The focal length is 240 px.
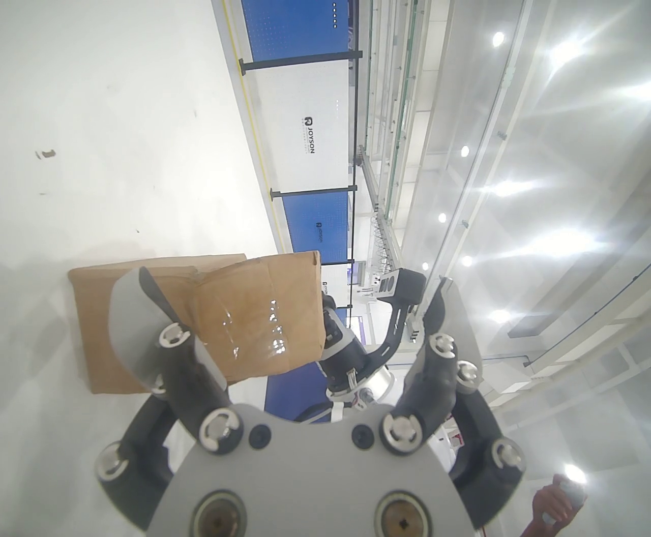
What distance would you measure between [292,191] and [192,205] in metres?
3.276

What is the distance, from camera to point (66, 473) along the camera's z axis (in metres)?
0.120

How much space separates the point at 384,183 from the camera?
21.122 feet

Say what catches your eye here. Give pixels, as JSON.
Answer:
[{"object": "brown carton", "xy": [254, 315]}]

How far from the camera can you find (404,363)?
607.0cm

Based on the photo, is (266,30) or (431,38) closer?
(266,30)

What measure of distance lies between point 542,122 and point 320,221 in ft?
12.204

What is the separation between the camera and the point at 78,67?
0.456 ft

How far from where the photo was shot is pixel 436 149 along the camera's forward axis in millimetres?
5244

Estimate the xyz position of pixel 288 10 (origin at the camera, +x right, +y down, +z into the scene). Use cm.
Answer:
(-25.3, -233.8, 206.1)

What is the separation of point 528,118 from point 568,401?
532.9 centimetres

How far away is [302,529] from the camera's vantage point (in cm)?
4.5

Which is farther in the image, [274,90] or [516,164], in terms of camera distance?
[516,164]

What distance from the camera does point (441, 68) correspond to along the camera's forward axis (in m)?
4.297

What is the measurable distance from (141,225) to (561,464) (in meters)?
6.974

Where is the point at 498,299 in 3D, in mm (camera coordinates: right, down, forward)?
(4268, 738, 5556)

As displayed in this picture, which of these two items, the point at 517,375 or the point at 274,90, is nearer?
the point at 274,90

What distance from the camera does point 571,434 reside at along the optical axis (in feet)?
13.211
